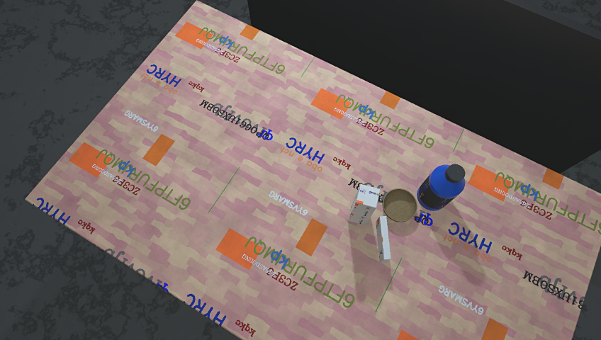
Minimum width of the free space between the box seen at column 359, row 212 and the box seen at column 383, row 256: 0.018 meters
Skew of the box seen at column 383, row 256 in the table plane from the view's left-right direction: 88°
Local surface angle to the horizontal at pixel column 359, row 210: 90°
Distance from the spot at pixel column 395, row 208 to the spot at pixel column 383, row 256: 0.112 meters
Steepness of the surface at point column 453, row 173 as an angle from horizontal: 1°
